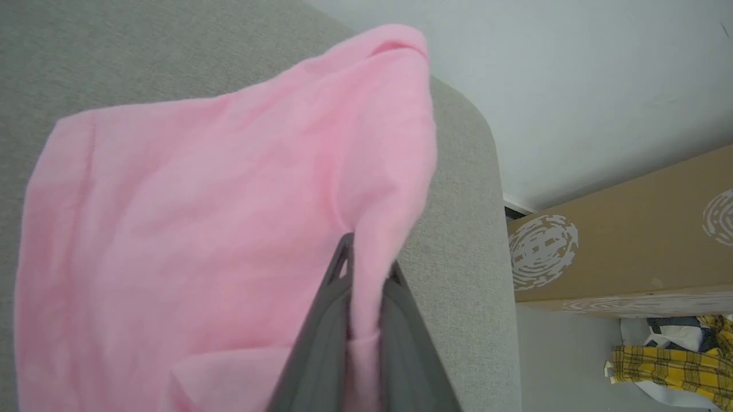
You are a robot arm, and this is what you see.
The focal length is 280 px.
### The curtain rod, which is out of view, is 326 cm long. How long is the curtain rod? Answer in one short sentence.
The curtain rod is 326 cm long.

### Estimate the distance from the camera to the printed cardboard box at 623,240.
0.58 meters

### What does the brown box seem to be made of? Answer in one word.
Cardboard

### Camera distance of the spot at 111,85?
0.16 meters

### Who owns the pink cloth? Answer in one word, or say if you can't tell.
Unknown

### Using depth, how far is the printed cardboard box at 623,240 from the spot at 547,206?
0.26 meters

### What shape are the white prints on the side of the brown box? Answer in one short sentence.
The white prints are round.

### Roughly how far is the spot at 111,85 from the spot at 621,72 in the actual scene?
0.65 meters

